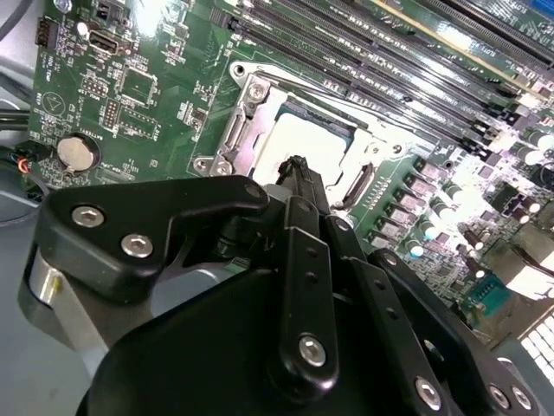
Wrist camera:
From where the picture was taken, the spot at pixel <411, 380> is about 6.7 centimetres away.
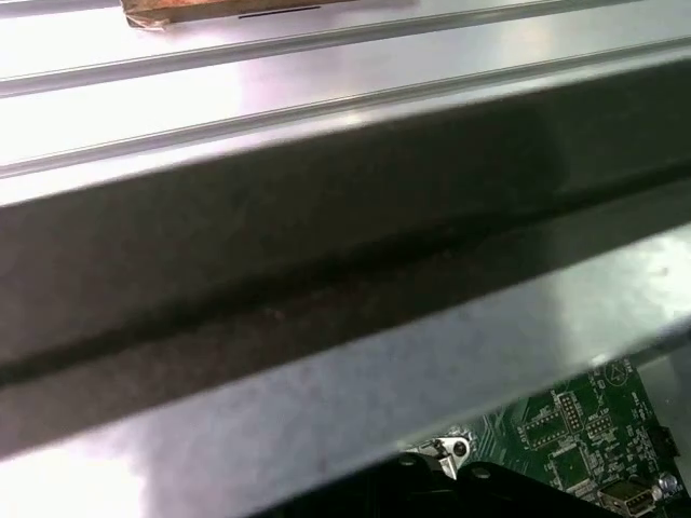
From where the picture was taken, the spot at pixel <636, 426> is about 19.3 centimetres away.
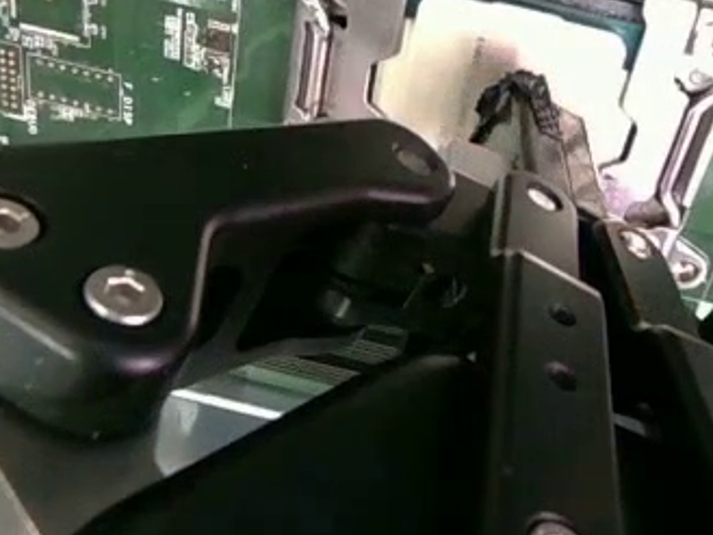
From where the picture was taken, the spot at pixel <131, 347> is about 7.3 centimetres away.
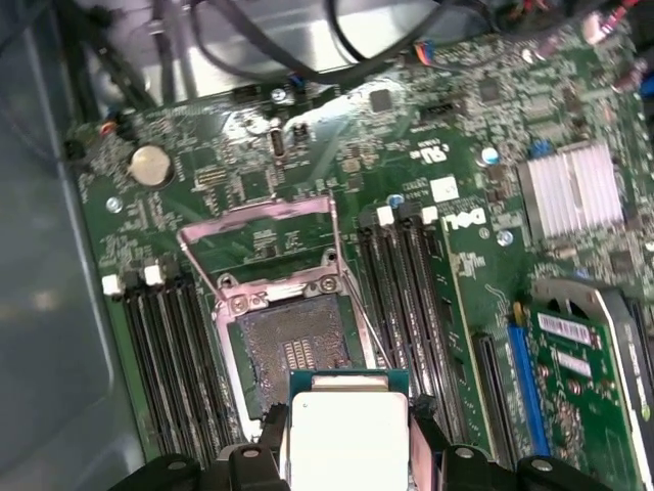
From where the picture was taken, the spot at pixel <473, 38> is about 21.5 centimetres away.
